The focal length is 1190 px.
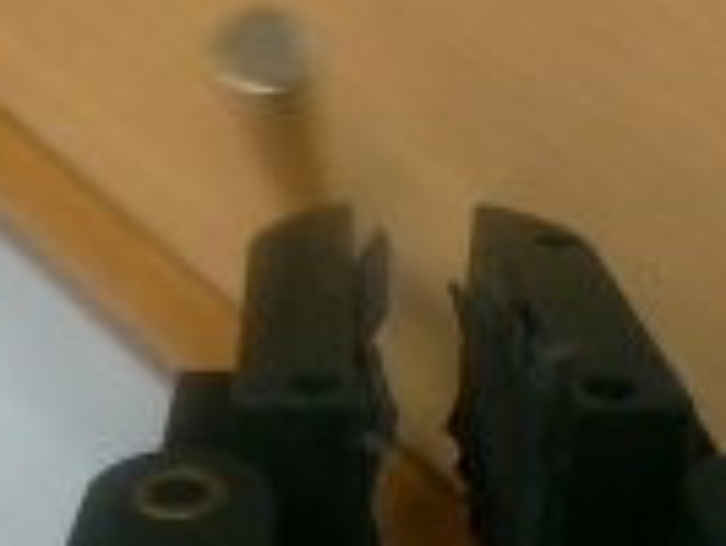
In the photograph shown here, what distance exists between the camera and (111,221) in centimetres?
13.9

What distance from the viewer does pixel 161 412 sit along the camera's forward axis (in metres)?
0.14

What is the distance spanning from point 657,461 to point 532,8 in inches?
3.43

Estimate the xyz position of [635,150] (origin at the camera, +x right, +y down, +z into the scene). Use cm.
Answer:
(3.2, -1.5, 14.2)

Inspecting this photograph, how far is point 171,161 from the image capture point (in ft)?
0.47

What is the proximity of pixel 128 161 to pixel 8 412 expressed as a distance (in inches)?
1.36

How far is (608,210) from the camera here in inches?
5.49

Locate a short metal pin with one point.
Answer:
(264, 57)

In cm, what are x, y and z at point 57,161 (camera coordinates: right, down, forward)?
(-3.7, -1.4, 14.2)

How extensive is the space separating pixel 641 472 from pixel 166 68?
9.2 cm

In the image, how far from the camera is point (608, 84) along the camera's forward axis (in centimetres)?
14.5

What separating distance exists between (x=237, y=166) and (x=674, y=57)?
0.179ft

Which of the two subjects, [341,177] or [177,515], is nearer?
[177,515]

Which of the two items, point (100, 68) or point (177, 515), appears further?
point (100, 68)

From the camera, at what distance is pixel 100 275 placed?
136mm

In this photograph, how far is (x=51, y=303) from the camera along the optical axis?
0.493ft

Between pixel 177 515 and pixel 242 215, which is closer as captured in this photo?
pixel 177 515

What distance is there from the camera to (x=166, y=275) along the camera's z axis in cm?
13.6
